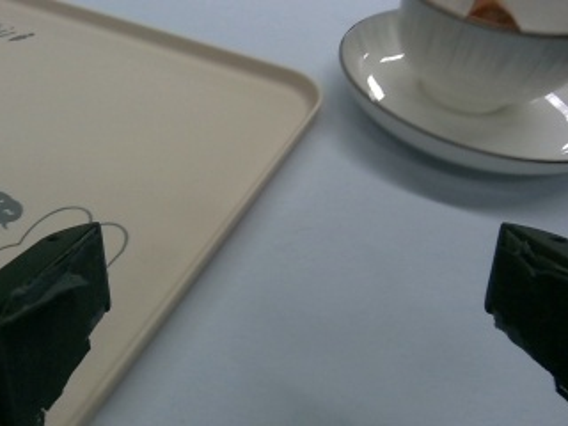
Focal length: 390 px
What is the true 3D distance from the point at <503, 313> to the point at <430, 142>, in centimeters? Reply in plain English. The point at <503, 313> and the point at <430, 142> sit about 13.7 cm from each other.
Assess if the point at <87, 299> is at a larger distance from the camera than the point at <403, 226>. No
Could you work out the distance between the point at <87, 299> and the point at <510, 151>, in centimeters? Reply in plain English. A string stretched from the point at <87, 299> to the point at <510, 151> would measure 24.5 cm.
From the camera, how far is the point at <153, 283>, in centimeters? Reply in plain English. The camera depth at the point at <153, 283> is 16.7 cm.
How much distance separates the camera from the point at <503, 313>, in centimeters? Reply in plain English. The distance between the camera and the point at <503, 313> comes out to 8.5 cm.
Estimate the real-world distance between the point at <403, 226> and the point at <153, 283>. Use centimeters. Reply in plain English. Between the point at <403, 226> and the point at <153, 283>, the distance is 12.7 cm.
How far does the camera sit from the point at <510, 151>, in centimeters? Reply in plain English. The distance between the lens and the point at <510, 151> is 23.9 cm.
